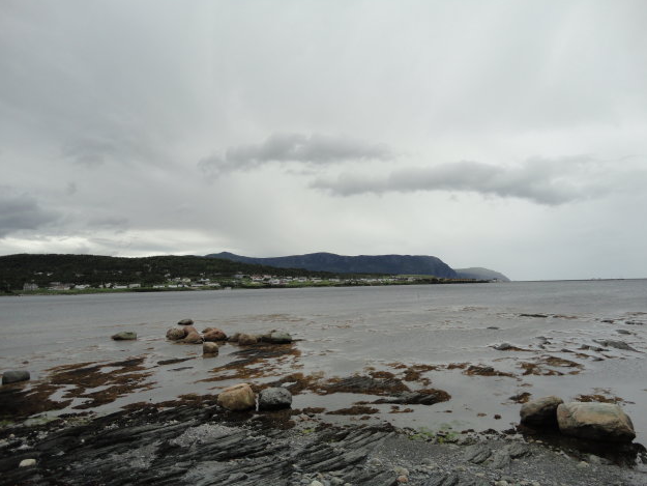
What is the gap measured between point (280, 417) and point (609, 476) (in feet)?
36.4

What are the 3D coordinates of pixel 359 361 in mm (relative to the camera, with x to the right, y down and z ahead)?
(2641, 8671, 27273)

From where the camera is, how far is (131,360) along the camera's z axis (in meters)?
30.0

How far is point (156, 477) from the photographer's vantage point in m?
10.5

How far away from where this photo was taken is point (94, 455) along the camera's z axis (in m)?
11.9

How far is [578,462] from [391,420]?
6316 millimetres

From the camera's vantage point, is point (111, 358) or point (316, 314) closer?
point (111, 358)

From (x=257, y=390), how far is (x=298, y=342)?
17.3 metres

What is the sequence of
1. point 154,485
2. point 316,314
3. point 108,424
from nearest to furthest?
1. point 154,485
2. point 108,424
3. point 316,314

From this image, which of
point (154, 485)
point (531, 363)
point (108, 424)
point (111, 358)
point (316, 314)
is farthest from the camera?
point (316, 314)

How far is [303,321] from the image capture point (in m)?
58.0

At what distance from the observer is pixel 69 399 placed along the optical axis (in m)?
19.1

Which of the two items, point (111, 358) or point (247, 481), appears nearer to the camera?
point (247, 481)

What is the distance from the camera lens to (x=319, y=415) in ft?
52.5

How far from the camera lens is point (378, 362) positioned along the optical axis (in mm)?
26771

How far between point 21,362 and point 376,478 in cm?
3320

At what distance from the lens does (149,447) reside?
12537 millimetres

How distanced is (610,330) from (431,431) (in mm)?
37997

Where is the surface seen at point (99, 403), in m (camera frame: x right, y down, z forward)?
(-10.85, 7.85, 18.22)

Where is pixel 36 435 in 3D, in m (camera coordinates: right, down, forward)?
(-10.64, 7.19, 13.93)

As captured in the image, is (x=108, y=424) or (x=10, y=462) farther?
(x=108, y=424)

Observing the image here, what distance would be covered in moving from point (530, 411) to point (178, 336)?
3617cm

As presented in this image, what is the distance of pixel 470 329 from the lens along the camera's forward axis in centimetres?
4434
